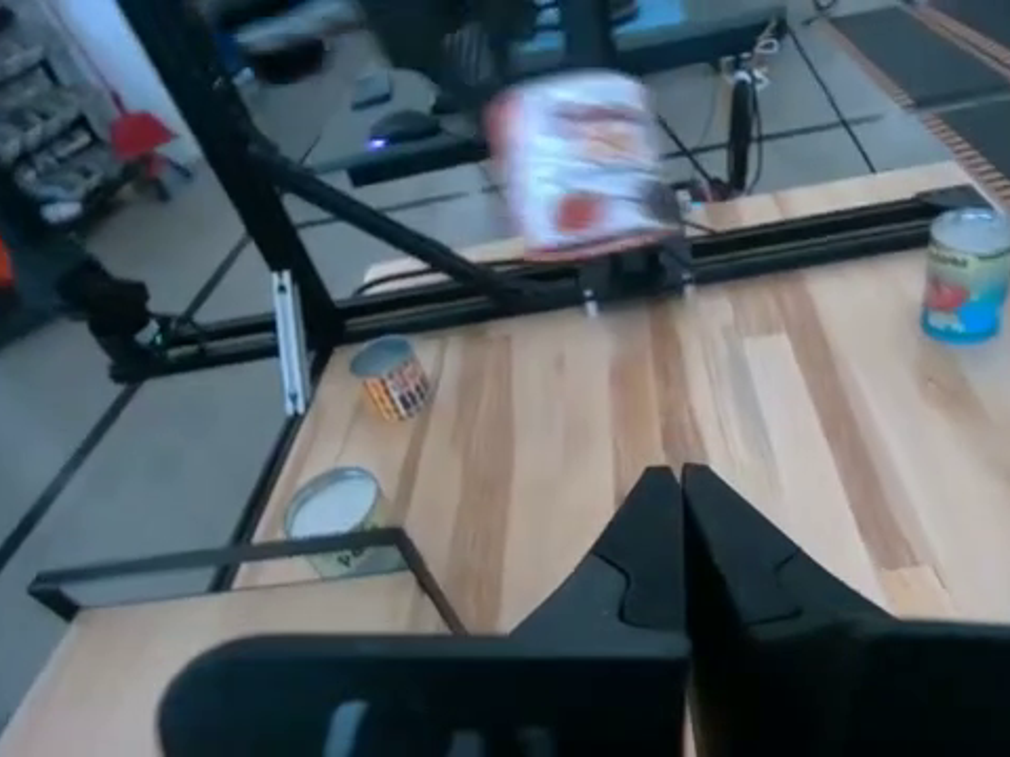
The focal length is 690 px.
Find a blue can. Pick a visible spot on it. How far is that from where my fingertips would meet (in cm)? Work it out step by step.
Where the fingertips would meet: at (664, 501), depth ≈ 10.9 cm
Blue can: at (977, 232), depth ≈ 56.3 cm
Ahead = object depth - fingertip depth = 56.3 - 10.9 = 45.4 cm
Right of the fingertips ≈ 30.3 cm
Down from the fingertips ≈ -14.5 cm
Straight-line distance = sqrt(ahead^2 + right^2 + down^2) = sqrt(45.4^2 + 30.3^2 + (-14.5)^2) = 56.5 cm
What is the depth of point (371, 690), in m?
0.04
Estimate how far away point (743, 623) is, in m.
0.07
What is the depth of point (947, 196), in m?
0.76
